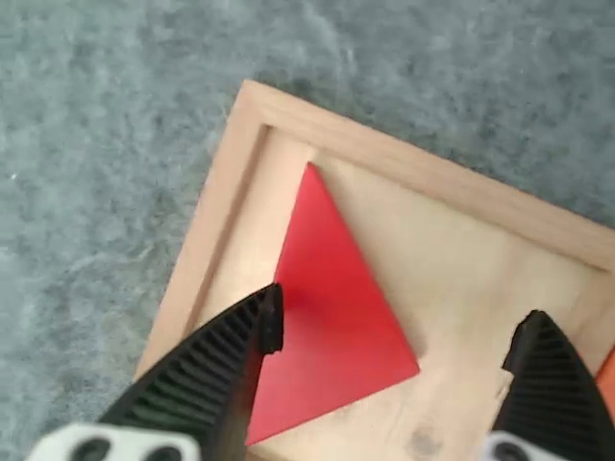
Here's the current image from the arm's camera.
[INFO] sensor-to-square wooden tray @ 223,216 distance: 130 millimetres.
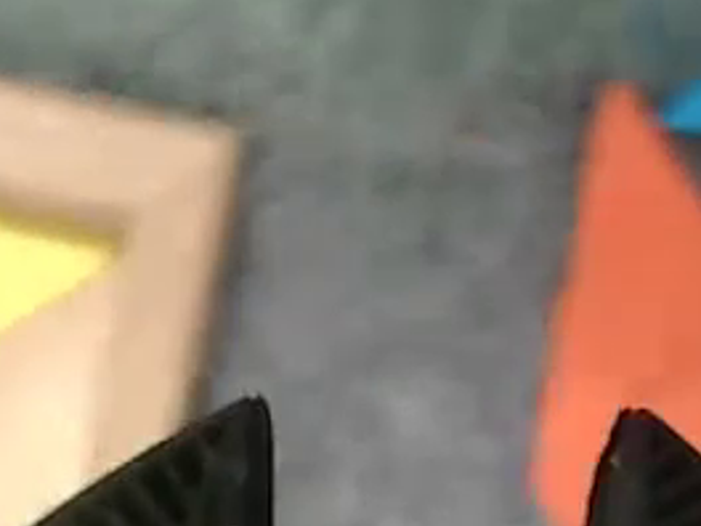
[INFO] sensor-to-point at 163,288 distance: 138 millimetres.
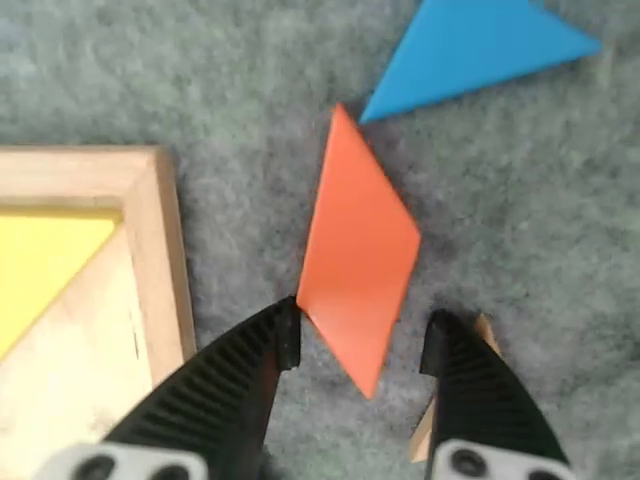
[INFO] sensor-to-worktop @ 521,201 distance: 108 millimetres.
